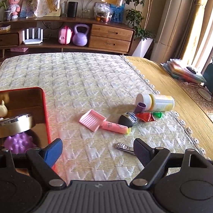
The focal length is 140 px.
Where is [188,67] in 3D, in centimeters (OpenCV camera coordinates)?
(41.9, -19.4, 61.9)

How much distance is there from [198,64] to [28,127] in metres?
2.064

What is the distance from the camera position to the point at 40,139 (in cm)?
24.1

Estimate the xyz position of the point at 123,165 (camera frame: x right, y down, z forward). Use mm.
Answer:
(33, 107, 243)

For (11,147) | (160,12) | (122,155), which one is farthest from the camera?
(160,12)

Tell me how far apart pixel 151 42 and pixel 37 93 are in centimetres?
192.1

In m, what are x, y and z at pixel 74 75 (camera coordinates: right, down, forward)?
(-0.101, -0.100, 0.440)

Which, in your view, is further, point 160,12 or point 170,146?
point 160,12

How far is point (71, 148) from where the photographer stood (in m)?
0.249

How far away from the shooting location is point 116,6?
1508 millimetres

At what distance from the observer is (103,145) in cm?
26.8

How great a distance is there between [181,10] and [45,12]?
5.545 ft

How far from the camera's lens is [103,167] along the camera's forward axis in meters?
0.232

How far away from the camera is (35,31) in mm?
1427

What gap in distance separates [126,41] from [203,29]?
1.045m

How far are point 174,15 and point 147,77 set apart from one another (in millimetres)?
1495

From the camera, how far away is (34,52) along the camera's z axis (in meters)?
1.597

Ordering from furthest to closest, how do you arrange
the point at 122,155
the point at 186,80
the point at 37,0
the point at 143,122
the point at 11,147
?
the point at 37,0
the point at 186,80
the point at 143,122
the point at 122,155
the point at 11,147

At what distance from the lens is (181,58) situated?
1.545m

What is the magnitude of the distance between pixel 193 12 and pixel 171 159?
193.8 cm

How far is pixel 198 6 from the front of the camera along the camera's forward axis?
1110mm

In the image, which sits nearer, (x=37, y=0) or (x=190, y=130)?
(x=190, y=130)

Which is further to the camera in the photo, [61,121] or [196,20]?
[196,20]
